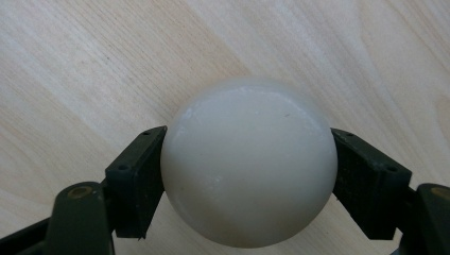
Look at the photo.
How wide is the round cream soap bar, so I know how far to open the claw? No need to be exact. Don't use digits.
sixty-one millimetres
